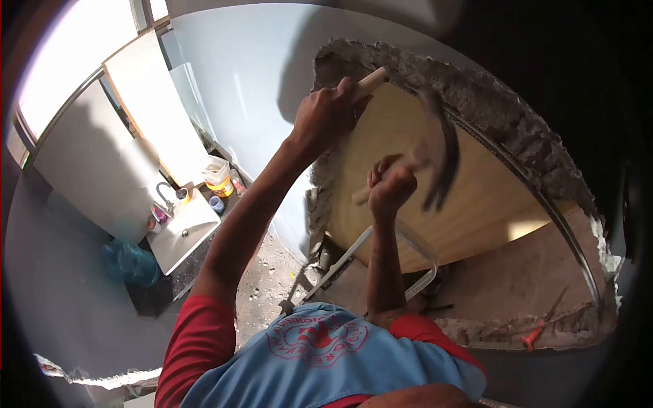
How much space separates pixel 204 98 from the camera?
33.20 inches

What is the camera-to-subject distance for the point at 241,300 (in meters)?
1.754

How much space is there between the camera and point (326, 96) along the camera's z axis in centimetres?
25.2

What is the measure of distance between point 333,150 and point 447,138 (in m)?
0.442

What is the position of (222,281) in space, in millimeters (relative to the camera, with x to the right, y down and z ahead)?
(-144, 105, 276)

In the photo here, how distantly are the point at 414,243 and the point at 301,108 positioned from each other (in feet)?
1.501

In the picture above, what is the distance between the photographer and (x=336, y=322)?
0.405 meters

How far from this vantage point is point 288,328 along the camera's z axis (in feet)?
1.086

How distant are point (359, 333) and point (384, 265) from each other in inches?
5.35

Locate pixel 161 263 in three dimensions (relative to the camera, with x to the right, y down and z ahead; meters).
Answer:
(-0.989, 0.332, 1.007)

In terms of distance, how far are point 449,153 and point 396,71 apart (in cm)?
19.8

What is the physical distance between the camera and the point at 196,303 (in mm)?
224

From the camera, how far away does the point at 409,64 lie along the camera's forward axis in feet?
0.753

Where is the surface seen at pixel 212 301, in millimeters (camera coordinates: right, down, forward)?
(-142, 119, 233)

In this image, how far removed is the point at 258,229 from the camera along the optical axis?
297 mm

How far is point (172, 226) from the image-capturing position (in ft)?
3.898

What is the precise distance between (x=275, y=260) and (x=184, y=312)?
72.66 inches
